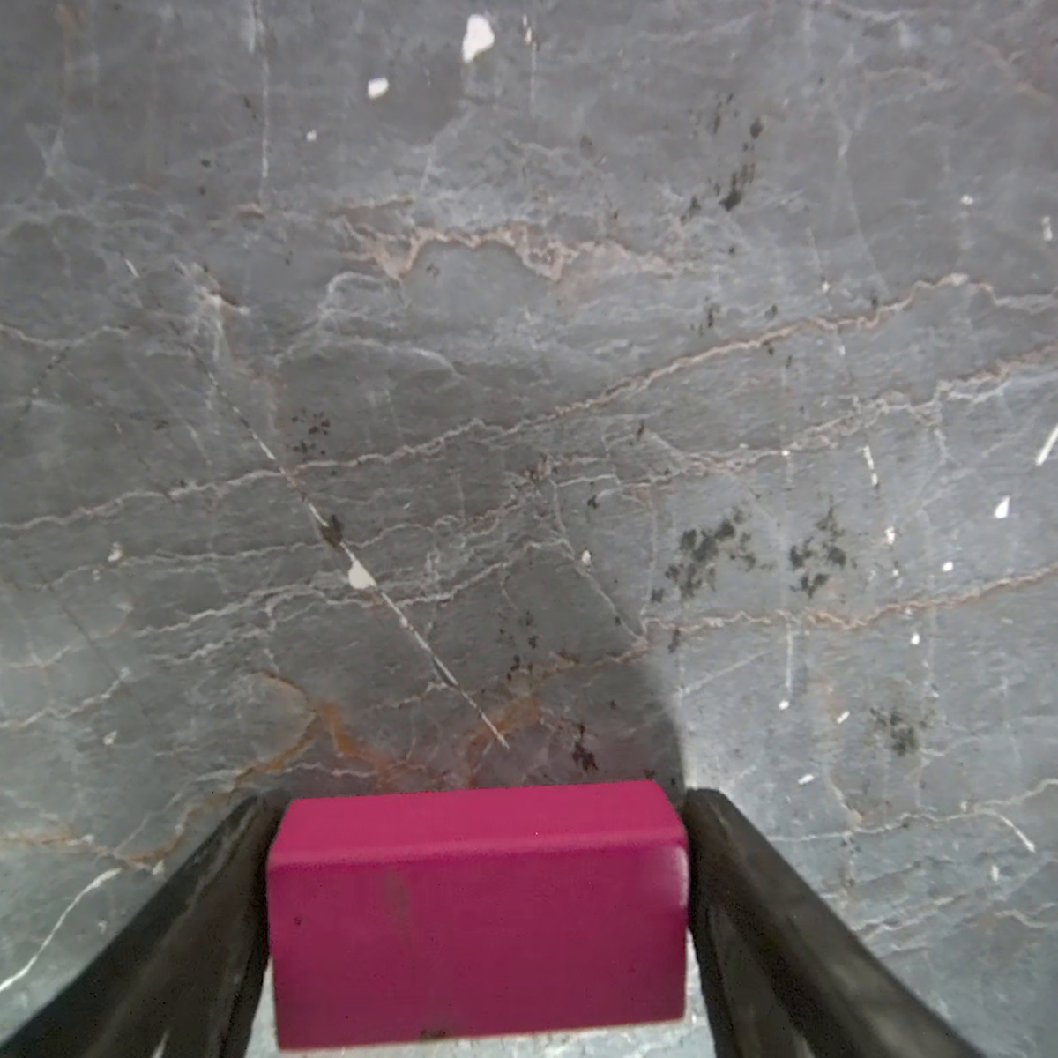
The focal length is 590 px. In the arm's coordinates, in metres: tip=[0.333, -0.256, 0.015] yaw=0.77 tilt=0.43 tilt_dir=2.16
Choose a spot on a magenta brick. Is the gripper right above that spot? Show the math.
Magenta brick: pixel (478, 916)
Going straight down, the gripper lands at: (479, 840)
Offset right in the picture ~ -0.001 m
Offset up in the picture ~ -0.003 m
Picture right, in the arm's axes = (cos(yaw), sin(yaw)) = (cos(0.77), sin(0.77)) = (0.718, 0.696)
Picture up, in the arm's axes = (-sin(yaw), cos(yaw)) = (-0.696, 0.718)
Move = offset right * picture right + offset up * picture up = -0.001 * (0.718, 0.696) + (-0.003) * (-0.696, 0.718) = (0.001, -0.003) m
New position = tip + move = (0.333, -0.256) + (0.001, -0.003) = (0.334, -0.259) m
Length of the move = sqrt(0.001**2 + (-0.003)**2) = 0.003 m
Lined up (within 0.02 m)? 0.003 < 0.02, so yes
